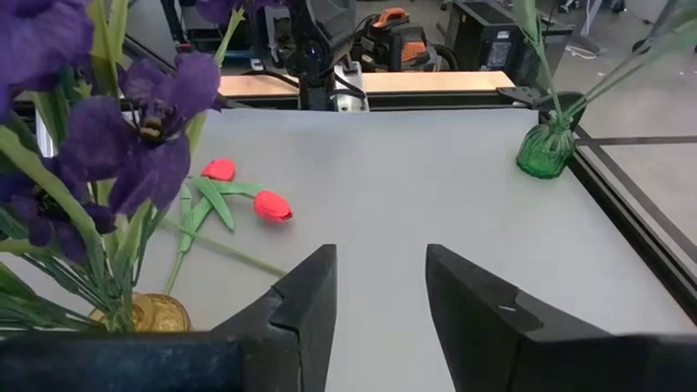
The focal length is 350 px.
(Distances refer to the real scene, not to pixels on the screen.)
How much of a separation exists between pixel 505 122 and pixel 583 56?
310.1 centimetres

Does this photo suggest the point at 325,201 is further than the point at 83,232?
Yes

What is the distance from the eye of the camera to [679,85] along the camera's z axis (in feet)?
8.49

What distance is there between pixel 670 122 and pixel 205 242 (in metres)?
2.90

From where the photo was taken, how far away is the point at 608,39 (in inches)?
125.88

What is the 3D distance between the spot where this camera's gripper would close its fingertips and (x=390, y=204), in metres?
0.34

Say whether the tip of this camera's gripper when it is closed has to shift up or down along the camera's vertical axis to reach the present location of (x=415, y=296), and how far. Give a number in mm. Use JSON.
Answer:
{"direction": "down", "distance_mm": 81}

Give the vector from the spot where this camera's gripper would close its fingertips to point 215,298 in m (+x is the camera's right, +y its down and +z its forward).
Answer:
(-0.145, 0.081, 0.239)

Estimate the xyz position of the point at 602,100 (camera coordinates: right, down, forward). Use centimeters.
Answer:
(173.7, -67.2, 239.0)

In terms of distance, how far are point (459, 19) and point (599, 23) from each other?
7.850 feet

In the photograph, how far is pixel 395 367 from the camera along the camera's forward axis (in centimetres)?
30.6

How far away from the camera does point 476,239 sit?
409 millimetres

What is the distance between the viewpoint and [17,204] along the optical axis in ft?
0.30

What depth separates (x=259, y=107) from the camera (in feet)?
1.94

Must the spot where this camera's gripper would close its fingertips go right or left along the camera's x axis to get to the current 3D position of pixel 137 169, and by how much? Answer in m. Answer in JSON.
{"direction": "left", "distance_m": 0.049}

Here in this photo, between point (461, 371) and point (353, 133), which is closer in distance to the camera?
point (461, 371)

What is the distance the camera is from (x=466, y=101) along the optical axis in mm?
618

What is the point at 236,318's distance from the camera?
6.3 cm

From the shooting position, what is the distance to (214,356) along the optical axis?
0.04 m

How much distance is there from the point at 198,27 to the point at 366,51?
1396 mm

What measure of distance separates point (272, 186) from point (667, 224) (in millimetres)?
1901

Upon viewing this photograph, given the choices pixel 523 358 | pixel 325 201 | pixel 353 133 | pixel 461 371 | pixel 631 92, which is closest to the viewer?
pixel 523 358

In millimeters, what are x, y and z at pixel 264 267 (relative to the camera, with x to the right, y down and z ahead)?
(-92, 73, 374)

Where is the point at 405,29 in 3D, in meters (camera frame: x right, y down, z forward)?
(0.262, -0.793, 1.647)

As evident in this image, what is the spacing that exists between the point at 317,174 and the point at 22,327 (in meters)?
0.34

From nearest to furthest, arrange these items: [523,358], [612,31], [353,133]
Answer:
[523,358] → [353,133] → [612,31]
